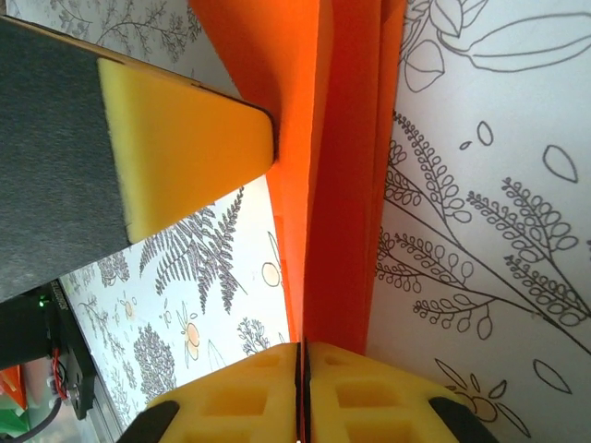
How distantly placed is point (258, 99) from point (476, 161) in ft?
0.199

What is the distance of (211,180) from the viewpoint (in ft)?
0.264

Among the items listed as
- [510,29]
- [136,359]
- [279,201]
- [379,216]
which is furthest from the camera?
[136,359]

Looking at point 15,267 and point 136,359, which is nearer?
point 15,267

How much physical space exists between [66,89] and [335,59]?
0.054 meters

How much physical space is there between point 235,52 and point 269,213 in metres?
0.049

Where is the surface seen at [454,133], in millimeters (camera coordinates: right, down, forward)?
(30, -17, 70)

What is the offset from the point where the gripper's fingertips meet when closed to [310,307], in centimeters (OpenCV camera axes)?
(0.2, -1.3, 0.1)

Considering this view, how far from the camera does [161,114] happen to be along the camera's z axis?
7.0 cm

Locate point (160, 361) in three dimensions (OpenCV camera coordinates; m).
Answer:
(-0.074, 0.075, 0.192)

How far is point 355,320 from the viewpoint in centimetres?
8.9

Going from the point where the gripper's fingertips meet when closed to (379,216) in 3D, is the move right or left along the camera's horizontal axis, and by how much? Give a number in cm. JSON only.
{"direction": "right", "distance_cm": 1.8}

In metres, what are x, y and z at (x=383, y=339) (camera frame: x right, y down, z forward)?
(0.021, 0.029, 0.087)

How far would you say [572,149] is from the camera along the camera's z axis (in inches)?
2.25

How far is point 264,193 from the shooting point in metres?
0.114

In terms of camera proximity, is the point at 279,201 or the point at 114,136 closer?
the point at 114,136

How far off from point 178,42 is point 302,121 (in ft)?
0.286

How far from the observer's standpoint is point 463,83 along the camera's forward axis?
6.8 cm

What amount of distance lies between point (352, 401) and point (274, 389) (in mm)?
17

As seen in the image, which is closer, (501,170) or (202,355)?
(501,170)

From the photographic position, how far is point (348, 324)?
90mm

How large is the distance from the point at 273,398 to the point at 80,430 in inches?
15.72

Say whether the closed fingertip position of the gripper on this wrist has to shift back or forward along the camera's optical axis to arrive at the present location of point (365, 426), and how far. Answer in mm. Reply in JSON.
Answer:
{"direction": "back", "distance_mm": 35}

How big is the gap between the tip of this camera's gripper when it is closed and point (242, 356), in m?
0.048

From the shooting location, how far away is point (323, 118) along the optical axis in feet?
0.274

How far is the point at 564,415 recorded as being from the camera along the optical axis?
6.2 centimetres

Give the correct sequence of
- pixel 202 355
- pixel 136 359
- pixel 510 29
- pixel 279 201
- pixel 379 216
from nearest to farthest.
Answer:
pixel 510 29 → pixel 379 216 → pixel 279 201 → pixel 202 355 → pixel 136 359
